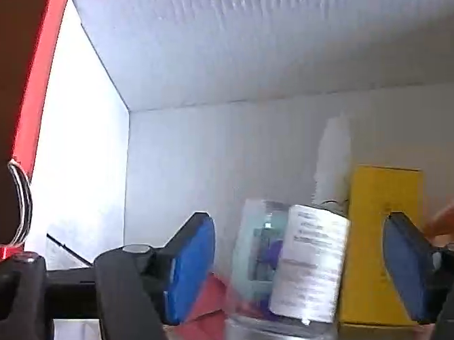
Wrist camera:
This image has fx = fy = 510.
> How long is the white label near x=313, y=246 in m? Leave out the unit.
0.041
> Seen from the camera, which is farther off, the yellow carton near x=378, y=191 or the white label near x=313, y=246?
yellow carton
